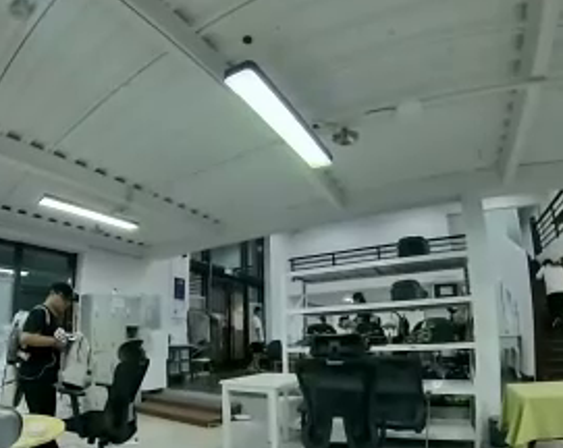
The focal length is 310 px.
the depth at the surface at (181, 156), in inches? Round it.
It's roughly 121 inches from the lens.
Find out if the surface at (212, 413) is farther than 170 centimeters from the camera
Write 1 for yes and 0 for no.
1
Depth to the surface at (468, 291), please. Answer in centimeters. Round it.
282 centimeters.
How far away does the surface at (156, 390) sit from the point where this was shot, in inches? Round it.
That's 175 inches.
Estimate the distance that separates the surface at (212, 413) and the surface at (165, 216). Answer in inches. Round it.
Best guess: 104 inches.
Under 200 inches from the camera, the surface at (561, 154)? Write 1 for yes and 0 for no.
1
